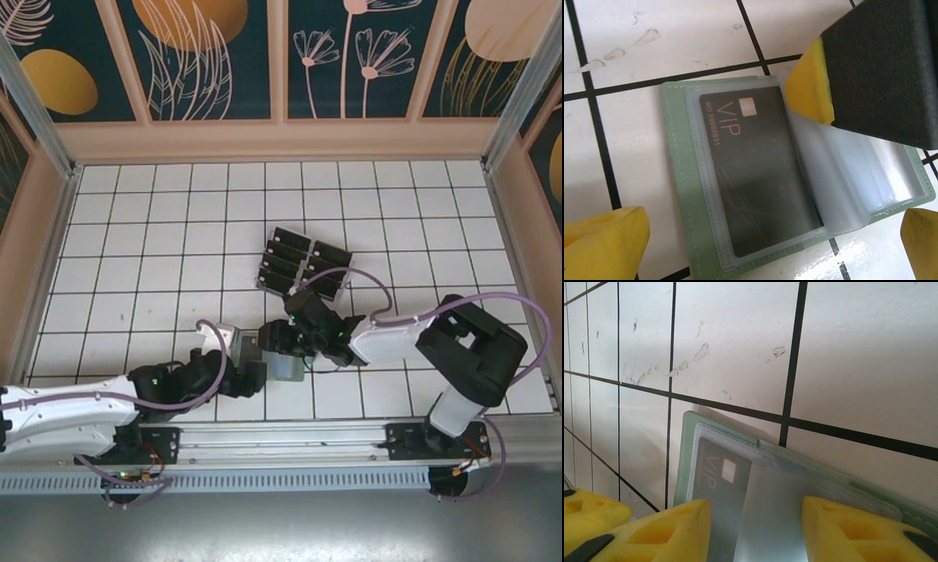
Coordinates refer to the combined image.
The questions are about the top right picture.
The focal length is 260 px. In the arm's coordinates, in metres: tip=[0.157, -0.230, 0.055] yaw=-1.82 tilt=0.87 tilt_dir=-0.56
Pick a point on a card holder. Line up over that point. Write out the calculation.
Card holder: at (675, 164)
Spot straight below the gripper: (746, 220)
Offset right in the picture ≈ -0.038 m
Offset up in the picture ≈ 0.027 m
Picture right, in the arm's axes = (cos(yaw), sin(yaw)) = (cos(-1.82), sin(-1.82)) = (-0.247, -0.969)
Picture up, in the arm's axes = (-sin(yaw), cos(yaw)) = (0.969, -0.247)
Move = offset right × picture right + offset up × picture up = -0.038 × (-0.247, -0.969) + 0.027 × (0.969, -0.247) = (0.036, 0.030) m
Goal = tip + move = (0.157, -0.230) + (0.036, 0.030) = (0.193, -0.200) m
Distance to move = √(0.036² + 0.030²) = 0.047 m
Lined up already (within 0.02 m)? 0.047 ≥ 0.02, so no
